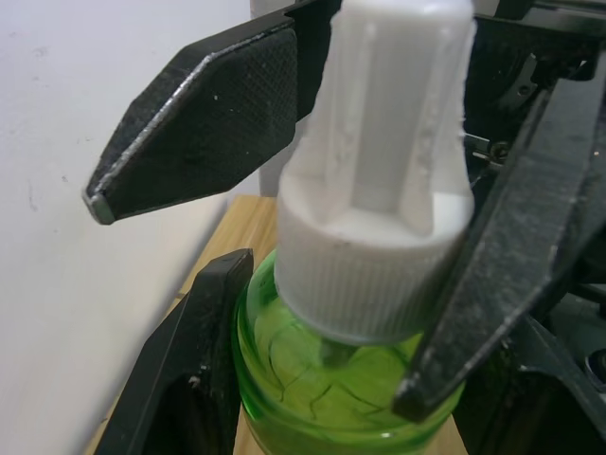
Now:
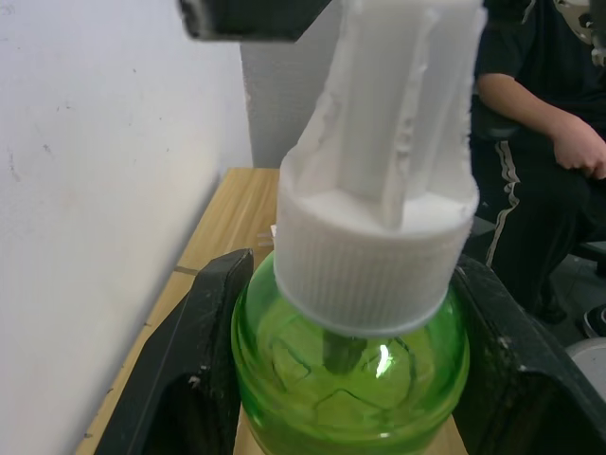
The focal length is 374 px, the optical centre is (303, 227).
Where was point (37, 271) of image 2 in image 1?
[44, 298]
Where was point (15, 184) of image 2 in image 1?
[32, 214]
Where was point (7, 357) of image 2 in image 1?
[7, 384]
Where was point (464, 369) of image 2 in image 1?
on the gripper
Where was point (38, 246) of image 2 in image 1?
[47, 274]
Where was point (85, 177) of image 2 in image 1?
hidden
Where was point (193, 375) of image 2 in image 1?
on the gripper
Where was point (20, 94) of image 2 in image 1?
[44, 129]
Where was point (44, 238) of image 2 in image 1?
[54, 266]
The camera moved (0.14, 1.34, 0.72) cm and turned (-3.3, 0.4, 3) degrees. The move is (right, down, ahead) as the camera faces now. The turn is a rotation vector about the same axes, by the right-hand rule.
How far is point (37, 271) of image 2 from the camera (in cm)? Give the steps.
Same point in image 1: (44, 298)
Lens distortion: small
With the camera's turn undone = (44, 298) rotated by (3.3, -0.4, -3) degrees = (46, 290)
Parallax in y = 290 - 271 = 19 px
Pixels from centre = 290 - 227 = 63 px
Depth = (focal length · move down - pixels from centre · move ahead) / parallax = (374 · 1.34 - 63 · 0.72) / 19 = (501.16 - 45.36) / 19 = 455.8 / 19 = 24.0 cm
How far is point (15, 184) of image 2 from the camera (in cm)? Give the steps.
Same point in image 1: (32, 214)
Lens distortion: small
With the camera's turn undone = (32, 214) rotated by (3.3, -0.4, -3) degrees = (26, 207)
Parallax in y = 207 - 184 = 23 px
Pixels from centre = 207 - 227 = -20 px
Depth = (focal length · move down - pixels from centre · move ahead) / parallax = (374 · 1.34 - (-20) · 0.72) / 23 = (501.16 - (-14.4)) / 23 = 515.56 / 23 = 22.4 cm
